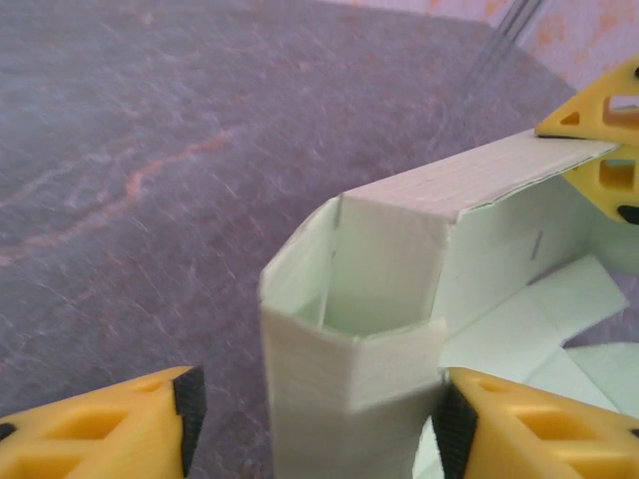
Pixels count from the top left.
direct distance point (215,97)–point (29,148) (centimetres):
13
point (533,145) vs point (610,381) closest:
point (533,145)
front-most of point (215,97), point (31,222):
point (31,222)
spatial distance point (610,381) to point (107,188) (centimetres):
30
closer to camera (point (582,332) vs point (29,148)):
point (29,148)
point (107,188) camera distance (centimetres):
21
